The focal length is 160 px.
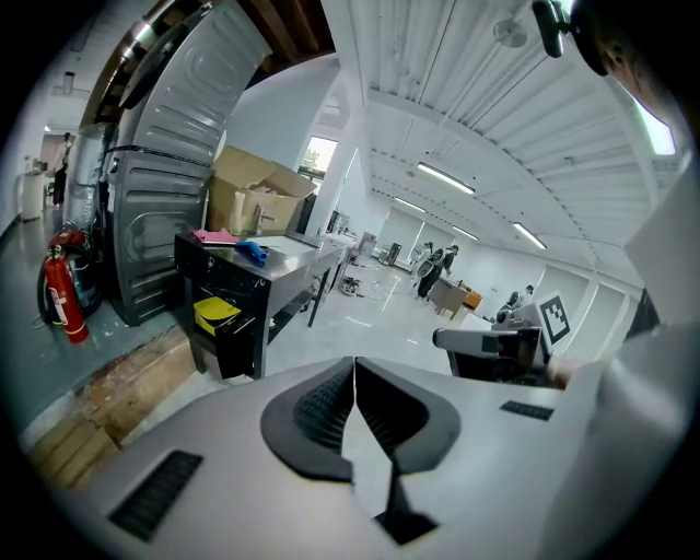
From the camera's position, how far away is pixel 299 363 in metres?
1.17

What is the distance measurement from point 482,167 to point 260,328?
3567 millimetres

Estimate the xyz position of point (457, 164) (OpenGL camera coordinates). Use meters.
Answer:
(1.955, 2.070, -2.321)

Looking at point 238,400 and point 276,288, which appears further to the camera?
point 276,288

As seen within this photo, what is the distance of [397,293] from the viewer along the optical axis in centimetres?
375.9

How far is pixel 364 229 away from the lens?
4.68 metres

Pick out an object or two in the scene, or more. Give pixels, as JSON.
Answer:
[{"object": "dark metal cabinet", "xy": [164, 241]}]

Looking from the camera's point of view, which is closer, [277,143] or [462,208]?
[277,143]

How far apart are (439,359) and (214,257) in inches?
94.45

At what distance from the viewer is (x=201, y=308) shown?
689 millimetres

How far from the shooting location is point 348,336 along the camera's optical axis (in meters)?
1.71

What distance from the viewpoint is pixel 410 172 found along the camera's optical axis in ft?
9.78

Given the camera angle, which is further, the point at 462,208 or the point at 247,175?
the point at 462,208

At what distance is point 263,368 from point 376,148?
13.628ft

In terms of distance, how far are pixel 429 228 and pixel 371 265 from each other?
204.1 centimetres

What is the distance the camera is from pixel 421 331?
2.42 meters

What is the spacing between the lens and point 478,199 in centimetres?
315.1

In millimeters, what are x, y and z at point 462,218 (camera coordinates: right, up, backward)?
(3340, 1801, -4197)
